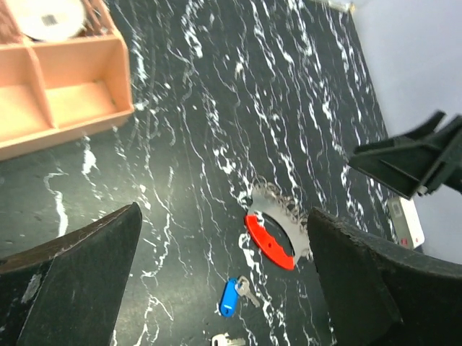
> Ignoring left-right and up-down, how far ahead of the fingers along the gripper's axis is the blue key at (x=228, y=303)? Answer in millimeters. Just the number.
29
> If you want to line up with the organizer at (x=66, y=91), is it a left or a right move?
left
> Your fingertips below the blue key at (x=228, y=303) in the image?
no
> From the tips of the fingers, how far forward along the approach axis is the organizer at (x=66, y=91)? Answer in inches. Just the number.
7.8
